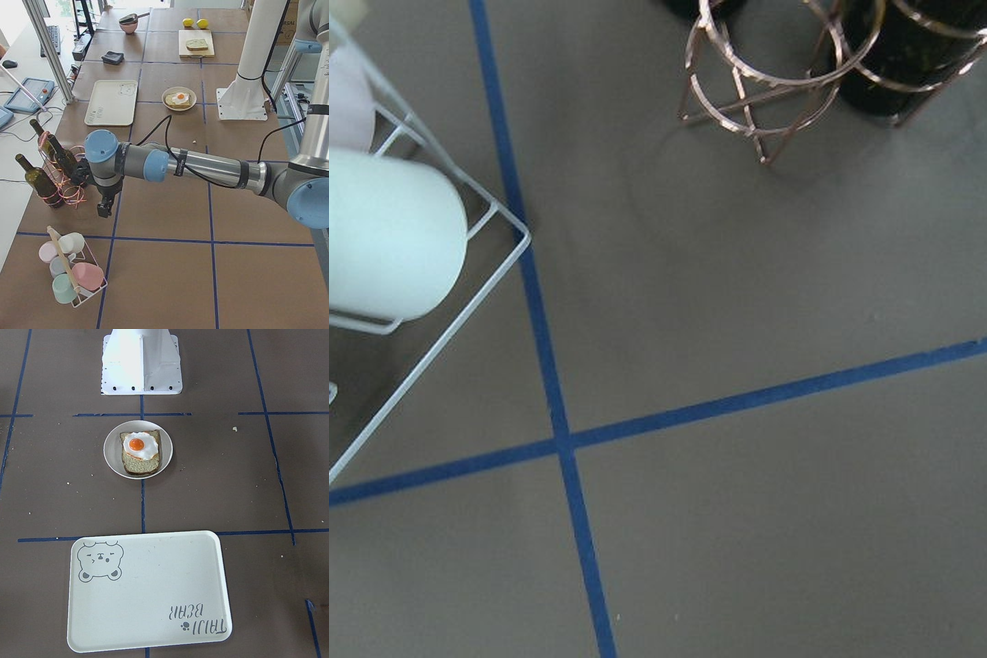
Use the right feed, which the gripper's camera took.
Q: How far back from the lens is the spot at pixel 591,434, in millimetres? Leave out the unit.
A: 391
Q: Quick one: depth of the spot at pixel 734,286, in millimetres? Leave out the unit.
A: 404
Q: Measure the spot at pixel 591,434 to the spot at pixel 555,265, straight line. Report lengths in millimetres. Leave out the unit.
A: 108
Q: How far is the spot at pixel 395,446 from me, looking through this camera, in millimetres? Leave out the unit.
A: 383
